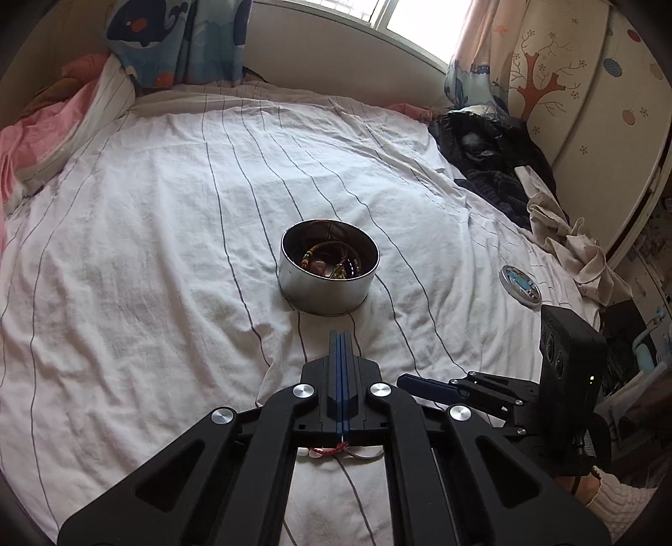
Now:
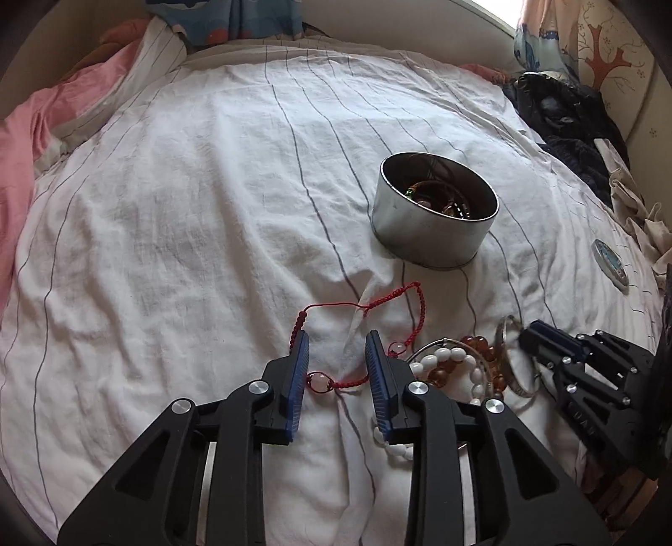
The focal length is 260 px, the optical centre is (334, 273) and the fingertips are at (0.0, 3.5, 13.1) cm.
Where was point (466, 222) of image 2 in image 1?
[346, 281]
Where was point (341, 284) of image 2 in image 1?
[250, 333]
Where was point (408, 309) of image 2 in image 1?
[302, 349]
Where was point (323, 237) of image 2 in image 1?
[237, 298]
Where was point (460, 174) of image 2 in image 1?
[353, 234]
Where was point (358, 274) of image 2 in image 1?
[260, 326]
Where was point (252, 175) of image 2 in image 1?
[186, 246]
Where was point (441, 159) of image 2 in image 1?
[337, 223]
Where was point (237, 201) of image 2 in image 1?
[175, 271]
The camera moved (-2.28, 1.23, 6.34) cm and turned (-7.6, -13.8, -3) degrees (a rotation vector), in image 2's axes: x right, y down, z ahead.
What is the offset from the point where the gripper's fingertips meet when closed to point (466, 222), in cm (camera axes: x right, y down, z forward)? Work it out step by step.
Match in image 1: (346, 281)
Lens distortion: too large to triangulate
Estimated depth: about 14.9 cm
Right of the camera: about 8.5 cm
Down from the camera: about -3.3 cm
Offset = (right, down, depth) - fingertips = (8.5, -3.3, 14.9) - (0.0, 3.5, 13.1) = (8.5, -6.8, 1.8) cm
Between the fingers? no
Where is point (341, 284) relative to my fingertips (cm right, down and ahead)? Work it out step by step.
Match in image 1: (250, 333)
Lens distortion: too large to triangulate
Estimated depth: about 14.4 cm
Right of the camera = (x - centre x) * depth / focal length = (341 - 334) * 14.4 / 260 = 0.4 cm
Down from the camera = (y - centre y) * depth / focal length = (284 - 273) * 14.4 / 260 = 0.6 cm
Offset = (right, down, depth) - fingertips = (0.4, 0.6, 14.4) - (0.0, 3.5, 13.1) = (0.4, -2.9, 1.3) cm
Between the fingers? no
